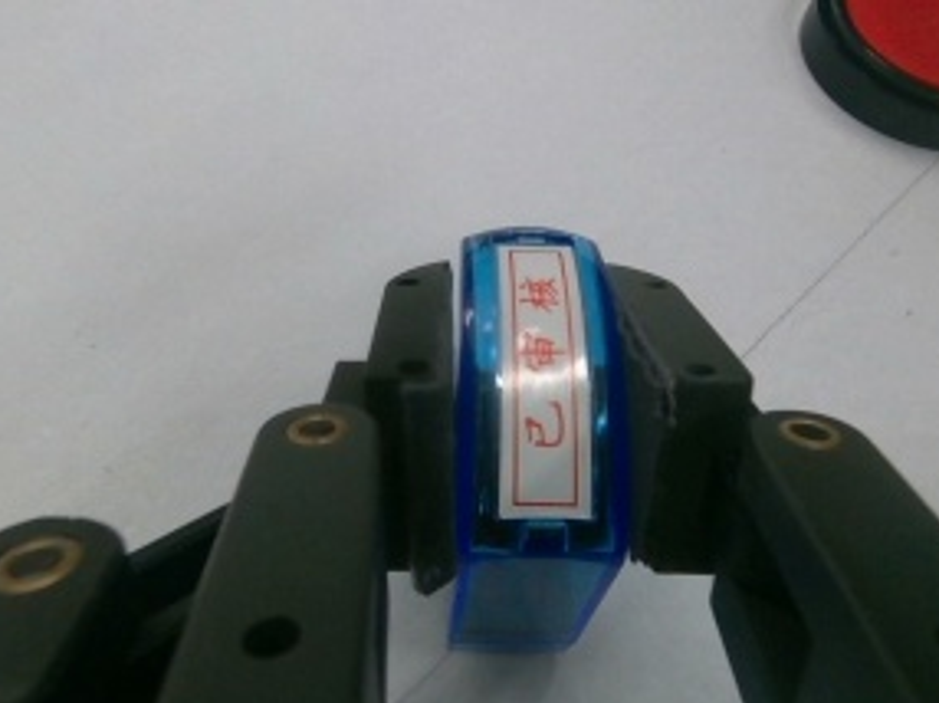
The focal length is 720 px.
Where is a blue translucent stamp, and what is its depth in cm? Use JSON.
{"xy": [540, 399], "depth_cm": 9.7}
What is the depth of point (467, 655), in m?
0.126
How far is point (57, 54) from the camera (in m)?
0.180
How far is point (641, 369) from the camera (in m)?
0.094
